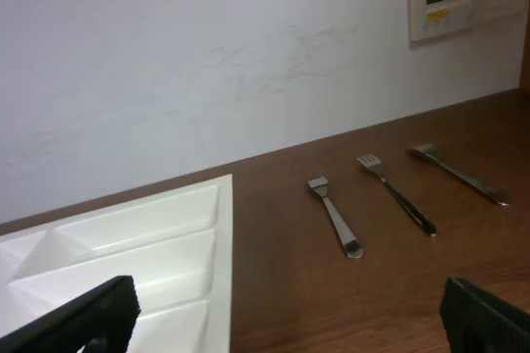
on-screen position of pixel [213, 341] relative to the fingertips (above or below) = Below
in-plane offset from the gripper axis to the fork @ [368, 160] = Right by 128 mm, down by 116 mm
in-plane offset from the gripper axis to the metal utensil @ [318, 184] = Right by 46 mm, down by 136 mm
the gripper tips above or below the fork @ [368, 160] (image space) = Below
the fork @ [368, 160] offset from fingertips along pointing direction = 397 mm
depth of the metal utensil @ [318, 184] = 469 mm
